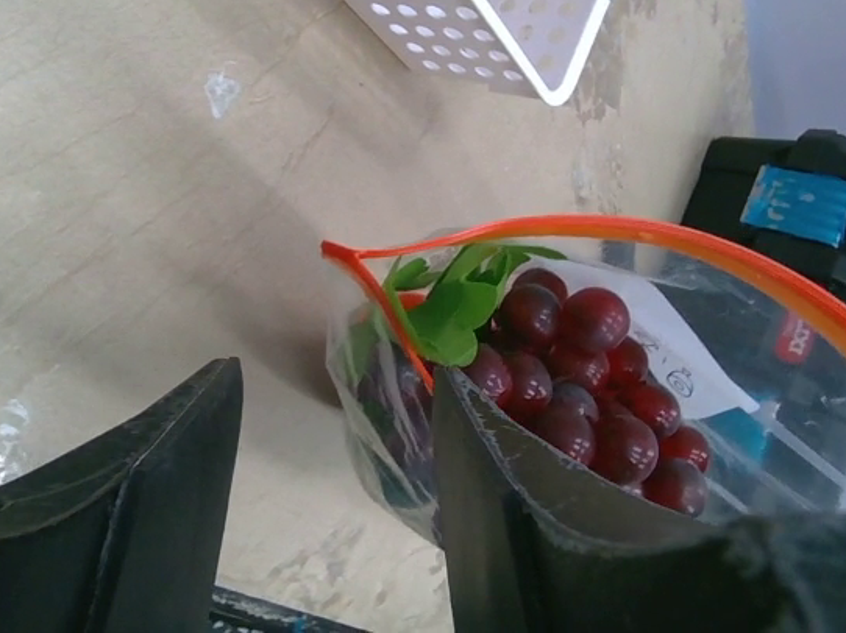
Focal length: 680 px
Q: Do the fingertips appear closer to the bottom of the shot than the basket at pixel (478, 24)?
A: Yes.
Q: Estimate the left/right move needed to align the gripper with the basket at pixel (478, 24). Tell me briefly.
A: Maybe 5.0 cm to the right.
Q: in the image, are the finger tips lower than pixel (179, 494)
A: No.
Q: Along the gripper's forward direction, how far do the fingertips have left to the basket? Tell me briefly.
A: About 16.6 cm, forward only.
